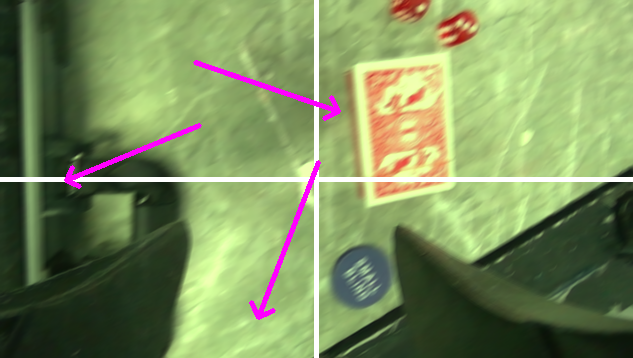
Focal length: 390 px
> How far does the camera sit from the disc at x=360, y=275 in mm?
280 millimeters.
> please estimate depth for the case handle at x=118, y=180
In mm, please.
197 millimeters.
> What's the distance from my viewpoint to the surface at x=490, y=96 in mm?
288 millimeters.
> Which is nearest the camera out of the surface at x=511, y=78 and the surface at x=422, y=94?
The surface at x=422, y=94.
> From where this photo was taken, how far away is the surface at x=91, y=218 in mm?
222 millimeters.
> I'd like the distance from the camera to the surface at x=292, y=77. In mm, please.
243 millimeters.
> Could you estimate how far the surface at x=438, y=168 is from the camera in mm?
264 millimeters.
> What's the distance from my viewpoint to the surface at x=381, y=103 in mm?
244 millimeters.
